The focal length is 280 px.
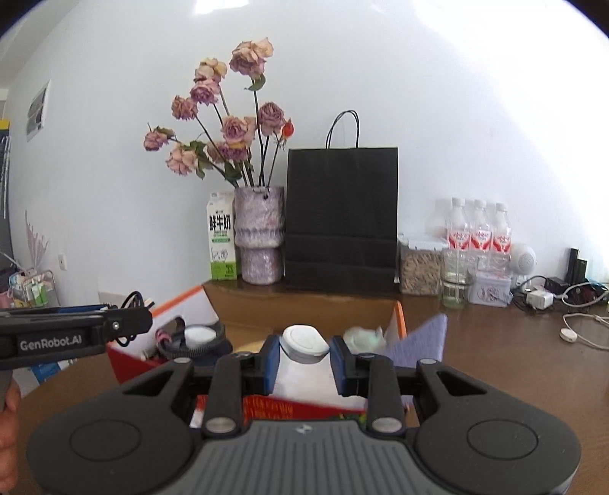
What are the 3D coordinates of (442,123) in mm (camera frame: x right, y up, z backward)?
(345, 381, -579)

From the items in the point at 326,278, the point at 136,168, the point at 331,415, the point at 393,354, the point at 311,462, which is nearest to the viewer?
the point at 311,462

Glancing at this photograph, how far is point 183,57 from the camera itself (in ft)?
2.233

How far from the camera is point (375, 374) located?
82 mm

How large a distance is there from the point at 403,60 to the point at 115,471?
84.2cm

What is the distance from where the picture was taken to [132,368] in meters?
0.256

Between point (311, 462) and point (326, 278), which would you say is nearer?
point (311, 462)

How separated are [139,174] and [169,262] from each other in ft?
1.138

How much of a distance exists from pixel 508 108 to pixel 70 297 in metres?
2.075

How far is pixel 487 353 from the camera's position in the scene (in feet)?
1.184

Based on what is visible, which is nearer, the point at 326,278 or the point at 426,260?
the point at 426,260

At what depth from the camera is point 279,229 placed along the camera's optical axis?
679 mm

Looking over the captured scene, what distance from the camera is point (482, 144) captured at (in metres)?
0.563

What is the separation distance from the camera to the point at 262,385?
0.090 metres

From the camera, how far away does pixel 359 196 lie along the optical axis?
0.589m

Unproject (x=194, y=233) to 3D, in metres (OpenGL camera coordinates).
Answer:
(-0.352, 0.132, -0.846)

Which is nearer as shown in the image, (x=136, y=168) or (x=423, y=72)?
(x=423, y=72)

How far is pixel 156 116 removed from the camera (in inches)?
30.21

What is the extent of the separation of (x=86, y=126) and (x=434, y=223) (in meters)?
1.437

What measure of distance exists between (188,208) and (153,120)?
0.363 metres

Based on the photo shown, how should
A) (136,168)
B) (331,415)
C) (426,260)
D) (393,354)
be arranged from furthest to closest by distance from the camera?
(136,168)
(426,260)
(393,354)
(331,415)

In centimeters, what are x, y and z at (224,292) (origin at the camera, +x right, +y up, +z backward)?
(-13.7, -3.0, -46.6)

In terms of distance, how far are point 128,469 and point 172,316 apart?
1.280 ft
